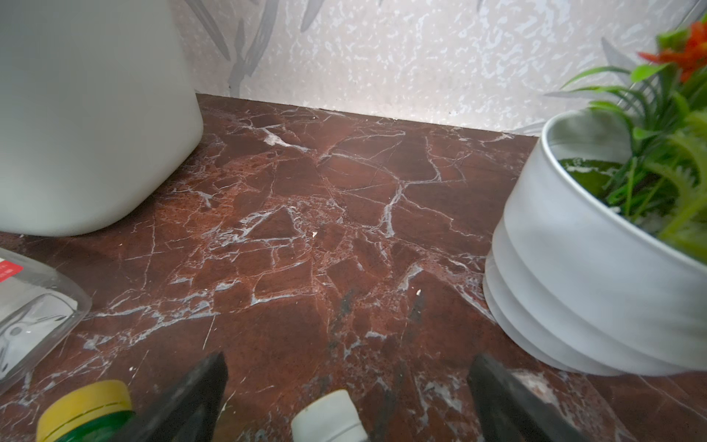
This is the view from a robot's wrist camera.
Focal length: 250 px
**To move the plant pot near (597, 297) toward the middle of the image, do I slide it right or left?**
Left

**A person facing toward the camera: which side of the white cap near (327, 422) is the bottle near (87, 416) on for them, left or right?**
Right

**A crop window is centered on the bottle near (87, 416). To re-center it on the white cap near (327, 422), which way should it slide, right or left?**
Right

